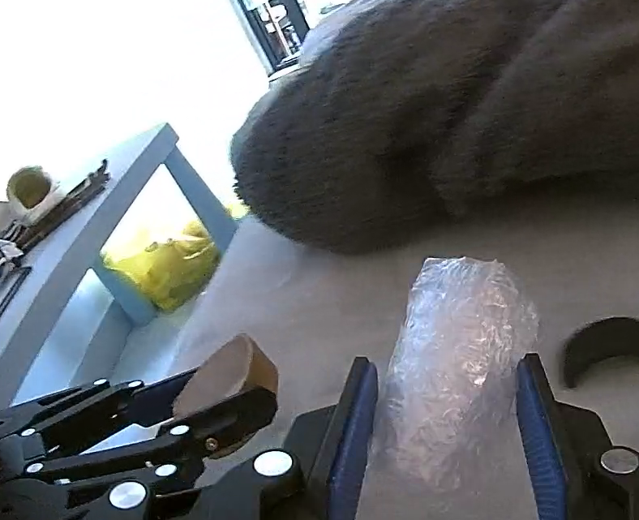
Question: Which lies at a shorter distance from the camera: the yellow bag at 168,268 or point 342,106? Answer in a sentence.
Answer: Looking at the yellow bag at 168,268 and point 342,106, what sits nearer the lens is point 342,106.

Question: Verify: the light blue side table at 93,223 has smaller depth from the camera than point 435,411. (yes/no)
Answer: no

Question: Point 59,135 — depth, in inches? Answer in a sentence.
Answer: Seen from the camera, point 59,135 lies at a depth of 50.4 inches.

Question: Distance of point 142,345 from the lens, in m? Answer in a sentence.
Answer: Looking through the camera, point 142,345 is about 1.281 metres away.

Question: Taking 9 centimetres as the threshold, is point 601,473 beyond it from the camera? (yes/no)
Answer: no

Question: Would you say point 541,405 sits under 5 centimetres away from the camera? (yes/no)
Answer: no

